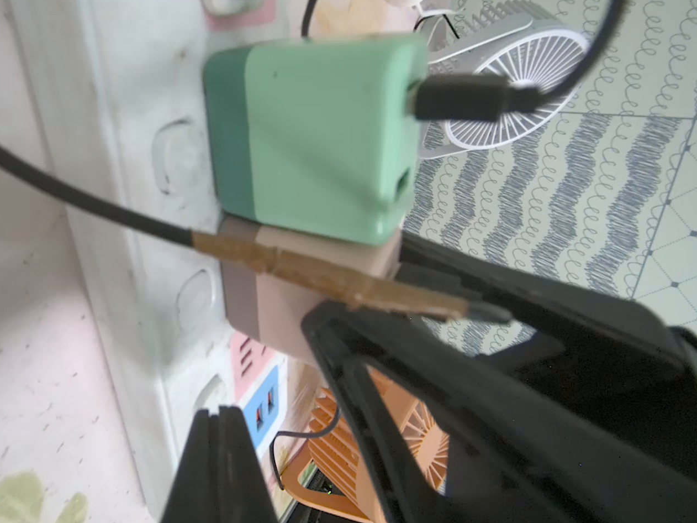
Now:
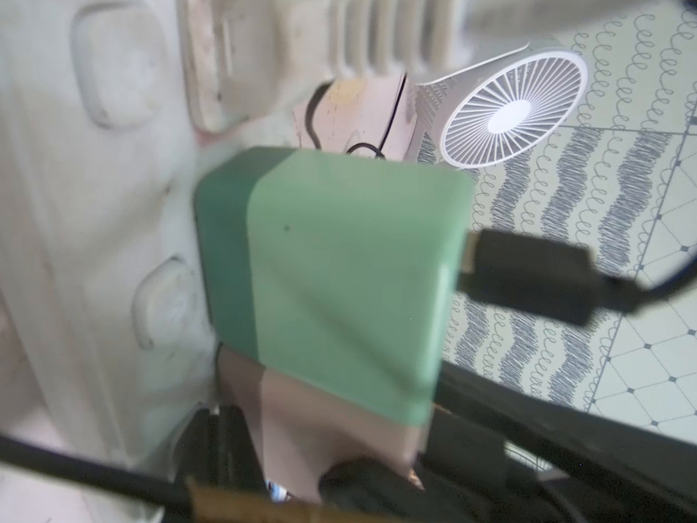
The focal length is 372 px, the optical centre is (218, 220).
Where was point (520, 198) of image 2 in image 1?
[528, 185]
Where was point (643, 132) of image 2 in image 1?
[652, 118]
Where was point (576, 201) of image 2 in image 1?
[585, 187]
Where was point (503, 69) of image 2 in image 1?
[506, 47]
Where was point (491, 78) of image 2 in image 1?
[494, 56]
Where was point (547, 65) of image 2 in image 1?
[550, 43]
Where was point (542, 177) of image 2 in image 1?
[550, 163]
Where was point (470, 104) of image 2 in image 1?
hidden
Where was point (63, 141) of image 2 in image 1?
out of view
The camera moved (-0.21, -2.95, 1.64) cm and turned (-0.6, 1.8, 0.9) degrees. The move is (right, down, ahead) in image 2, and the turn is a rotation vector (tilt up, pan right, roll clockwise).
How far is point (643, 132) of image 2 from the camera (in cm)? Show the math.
Match in image 1: (652, 118)
Lens distortion: small
Without the rotation = (652, 118) rotated by (0.6, -1.8, -0.9) degrees = (625, 111)
Shift in y = 111 - 132 = -21 px
Pixels from centre = 111 - 220 = -109 px
Depth = (focal length * move down - pixels from centre * move ahead) / shift = (372 * (-2.95) - (-109) * 1.64) / (-21) = (-1097.4 - (-178.76)) / (-21) = -918.64 / (-21) = 43.7 cm
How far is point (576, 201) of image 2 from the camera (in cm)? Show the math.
Match in image 1: (585, 187)
Lens distortion: small
Without the rotation = (585, 187) rotated by (0.6, -1.8, -0.9) degrees = (562, 179)
Shift in y = 179 - 201 = -22 px
Pixels from centre = 179 - 220 = -41 px
Depth = (focal length * move down - pixels from centre * move ahead) / shift = (372 * (-2.95) - (-41) * 1.64) / (-22) = (-1097.4 - (-67.24)) / (-22) = -1030.16 / (-22) = 46.8 cm
